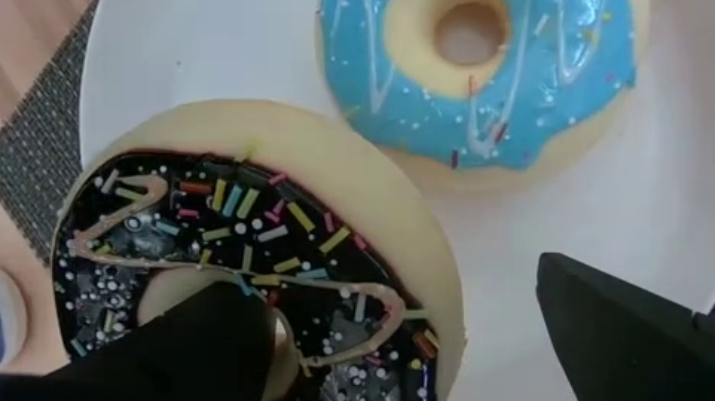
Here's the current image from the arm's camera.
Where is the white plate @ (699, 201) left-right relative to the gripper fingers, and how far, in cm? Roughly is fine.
It's 7 cm to the right.
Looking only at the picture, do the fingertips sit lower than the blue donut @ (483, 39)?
Yes.
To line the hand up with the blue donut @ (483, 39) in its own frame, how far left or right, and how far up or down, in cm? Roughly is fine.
The gripper should go 2 cm to the right and 5 cm up.
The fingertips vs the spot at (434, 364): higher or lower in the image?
In the image, the fingertips appear higher than the spot at (434, 364).
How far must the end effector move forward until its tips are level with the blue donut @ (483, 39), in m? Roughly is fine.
Still 0.03 m.
